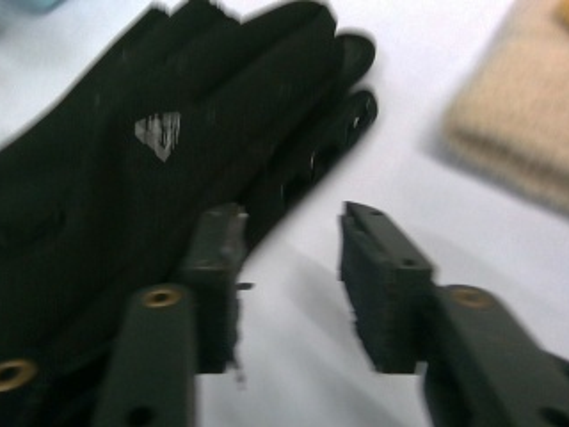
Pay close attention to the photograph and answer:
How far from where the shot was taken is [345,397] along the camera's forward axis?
0.373ft

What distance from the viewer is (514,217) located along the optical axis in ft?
0.439

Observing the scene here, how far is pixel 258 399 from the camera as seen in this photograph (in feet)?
0.381

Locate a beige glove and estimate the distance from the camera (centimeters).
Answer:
(548, 134), 12.6 centimeters

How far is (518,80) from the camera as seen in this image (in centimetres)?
13.5

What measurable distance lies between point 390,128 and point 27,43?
220 mm

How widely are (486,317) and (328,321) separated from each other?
0.065 m

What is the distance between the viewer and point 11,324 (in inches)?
3.72

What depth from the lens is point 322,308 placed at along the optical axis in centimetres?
12.7

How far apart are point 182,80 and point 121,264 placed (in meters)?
0.073

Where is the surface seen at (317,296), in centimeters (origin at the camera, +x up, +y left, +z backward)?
(-2.7, -1.1, -12.9)

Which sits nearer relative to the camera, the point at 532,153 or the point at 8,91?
the point at 532,153

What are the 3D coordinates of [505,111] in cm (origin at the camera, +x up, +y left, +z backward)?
(3.4, -7.2, -13.1)

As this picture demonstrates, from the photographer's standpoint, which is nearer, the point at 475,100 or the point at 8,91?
the point at 475,100

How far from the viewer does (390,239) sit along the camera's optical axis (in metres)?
0.082

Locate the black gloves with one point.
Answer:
[57, 221]

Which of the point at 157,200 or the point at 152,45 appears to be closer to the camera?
the point at 157,200

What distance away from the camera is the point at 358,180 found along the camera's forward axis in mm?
148
